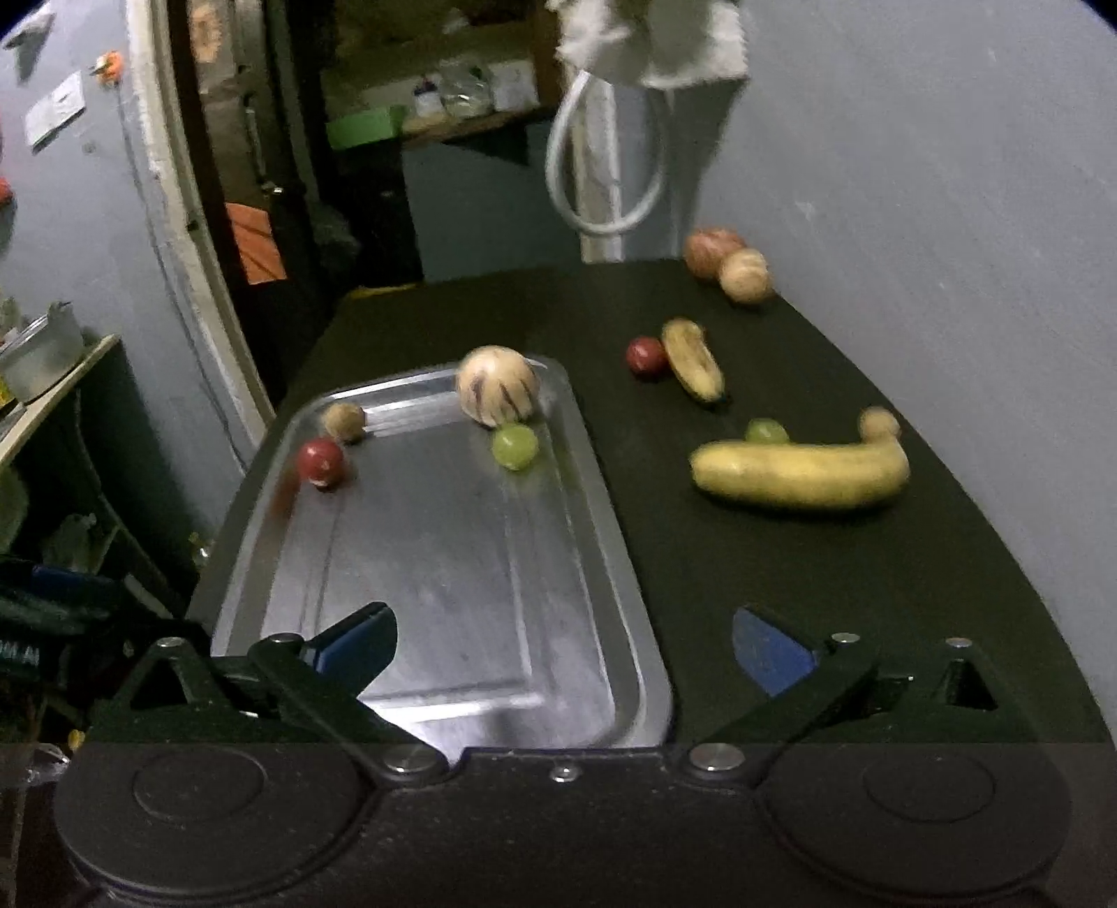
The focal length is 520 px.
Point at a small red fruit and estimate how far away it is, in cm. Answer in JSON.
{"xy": [646, 357], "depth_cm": 35.9}
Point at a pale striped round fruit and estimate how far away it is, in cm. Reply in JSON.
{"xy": [497, 386], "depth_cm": 31.3}
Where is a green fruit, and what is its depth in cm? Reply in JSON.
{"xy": [514, 448], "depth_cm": 29.8}
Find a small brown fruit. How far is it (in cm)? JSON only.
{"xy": [879, 421], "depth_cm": 28.2}
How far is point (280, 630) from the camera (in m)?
0.230
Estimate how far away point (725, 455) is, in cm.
25.8
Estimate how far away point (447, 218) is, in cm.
107.5
